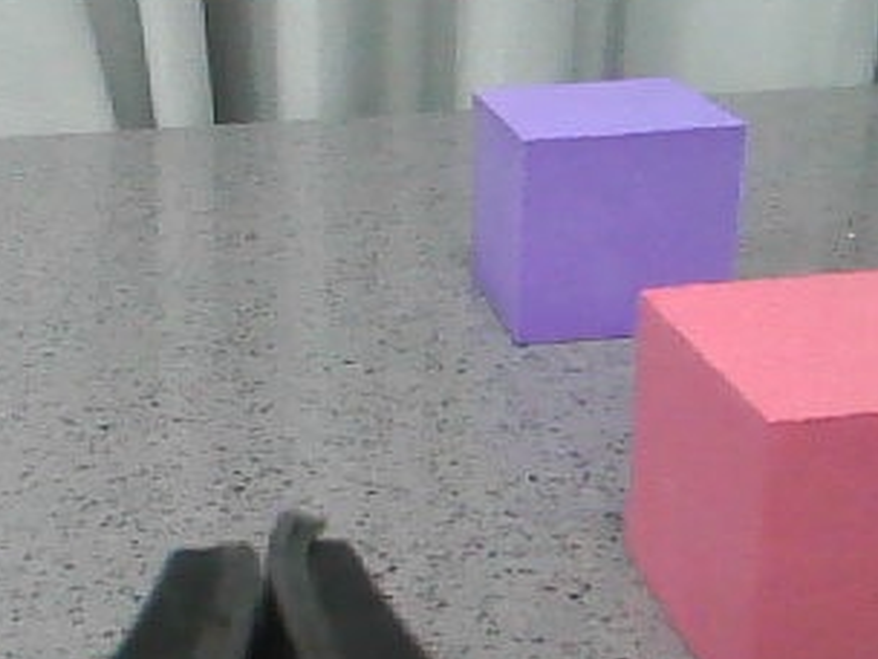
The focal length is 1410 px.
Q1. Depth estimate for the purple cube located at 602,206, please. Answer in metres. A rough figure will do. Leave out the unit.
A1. 0.38

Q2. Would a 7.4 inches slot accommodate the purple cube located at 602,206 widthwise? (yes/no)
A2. Yes

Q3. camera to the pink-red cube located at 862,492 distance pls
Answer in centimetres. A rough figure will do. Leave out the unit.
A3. 23

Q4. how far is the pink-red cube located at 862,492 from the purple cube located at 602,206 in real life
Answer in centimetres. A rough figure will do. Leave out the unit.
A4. 17

